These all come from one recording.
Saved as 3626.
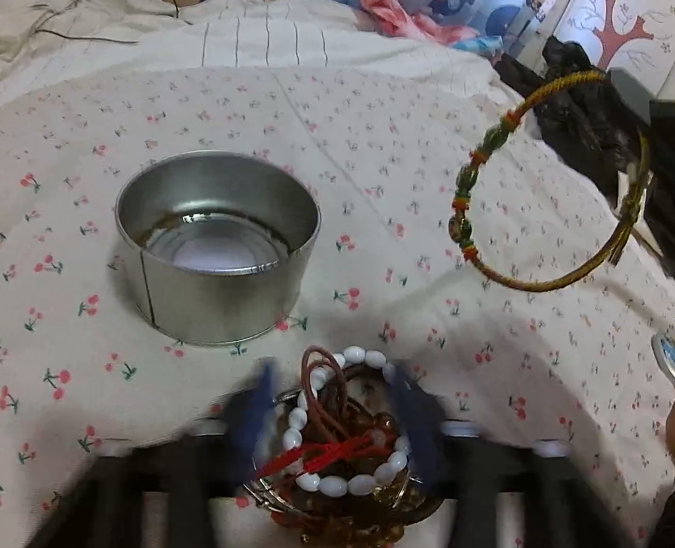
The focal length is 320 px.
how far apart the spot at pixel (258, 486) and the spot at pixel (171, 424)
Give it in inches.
Approx. 2 inches
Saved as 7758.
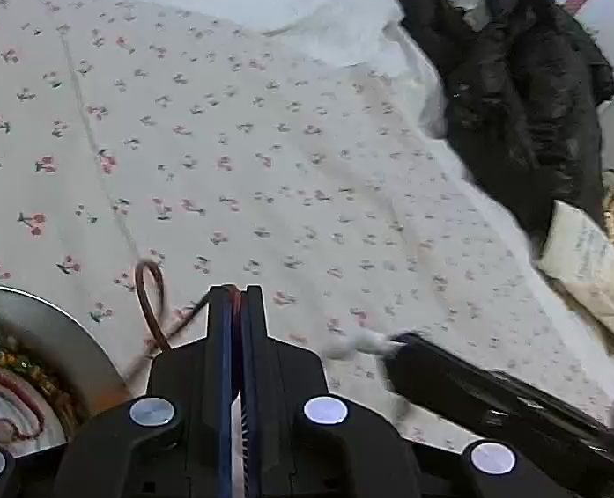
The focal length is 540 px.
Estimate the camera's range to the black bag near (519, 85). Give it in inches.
Approx. 36 inches
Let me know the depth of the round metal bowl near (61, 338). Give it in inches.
Approx. 8 inches
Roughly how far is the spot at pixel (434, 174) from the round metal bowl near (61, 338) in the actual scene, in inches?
Approx. 25 inches
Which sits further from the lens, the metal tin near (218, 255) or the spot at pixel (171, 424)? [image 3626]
The metal tin near (218, 255)
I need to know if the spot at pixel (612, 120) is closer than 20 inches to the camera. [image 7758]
Nope
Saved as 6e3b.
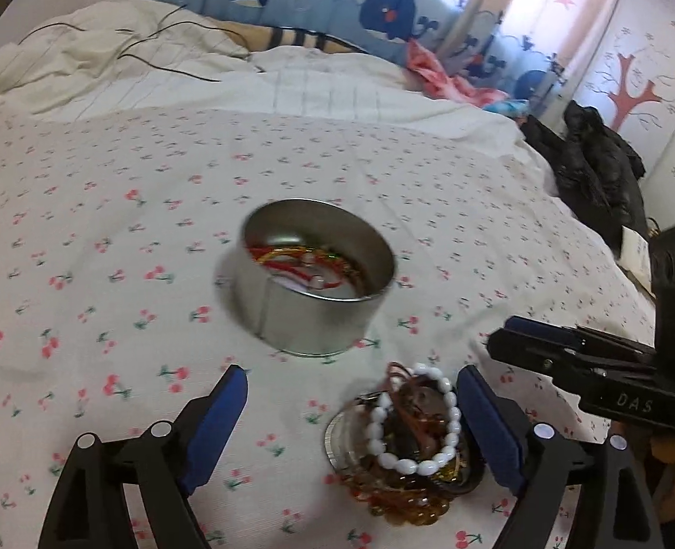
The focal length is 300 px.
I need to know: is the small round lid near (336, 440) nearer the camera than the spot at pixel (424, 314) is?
Yep
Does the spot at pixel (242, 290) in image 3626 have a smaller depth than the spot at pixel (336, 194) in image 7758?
Yep
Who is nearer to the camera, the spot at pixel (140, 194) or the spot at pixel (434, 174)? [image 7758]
The spot at pixel (140, 194)
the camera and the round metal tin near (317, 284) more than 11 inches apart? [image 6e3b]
Nope
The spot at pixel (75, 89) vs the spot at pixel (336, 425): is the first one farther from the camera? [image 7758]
Yep
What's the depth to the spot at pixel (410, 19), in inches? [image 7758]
Approx. 41 inches
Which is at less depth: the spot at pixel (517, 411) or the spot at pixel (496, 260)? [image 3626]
The spot at pixel (517, 411)
